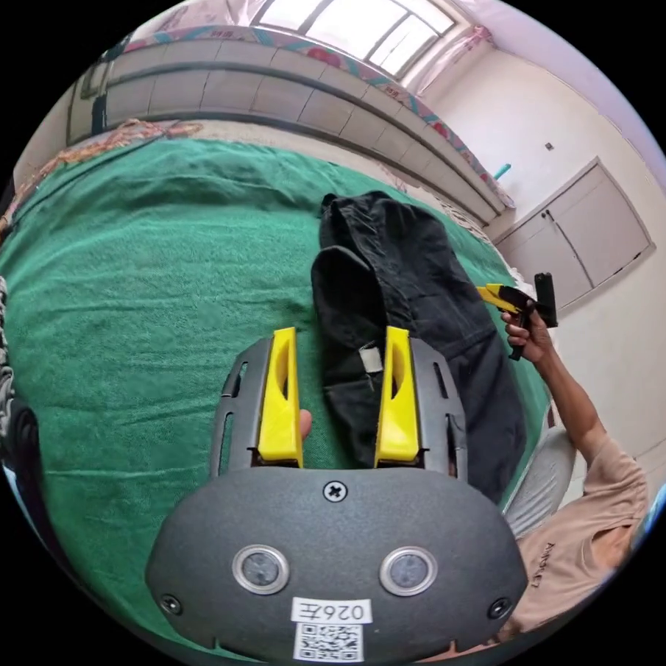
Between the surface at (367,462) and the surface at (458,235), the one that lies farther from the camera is the surface at (458,235).
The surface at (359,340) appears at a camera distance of 20 cm.
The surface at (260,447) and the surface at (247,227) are 25 cm apart.
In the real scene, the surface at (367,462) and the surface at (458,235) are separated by 70 cm, point to point.
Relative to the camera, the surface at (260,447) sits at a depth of 6 cm.
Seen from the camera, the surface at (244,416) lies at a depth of 7 cm.
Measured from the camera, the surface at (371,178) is 42 cm away.
